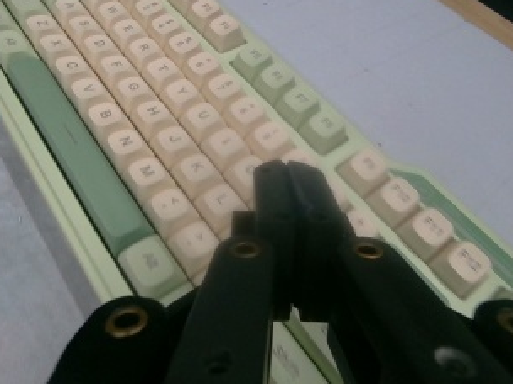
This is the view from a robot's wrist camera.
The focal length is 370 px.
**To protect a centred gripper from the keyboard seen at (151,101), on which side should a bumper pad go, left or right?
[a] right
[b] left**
b

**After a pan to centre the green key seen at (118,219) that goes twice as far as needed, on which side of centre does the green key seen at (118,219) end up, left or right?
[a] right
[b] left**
a

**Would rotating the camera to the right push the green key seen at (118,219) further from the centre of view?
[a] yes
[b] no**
a

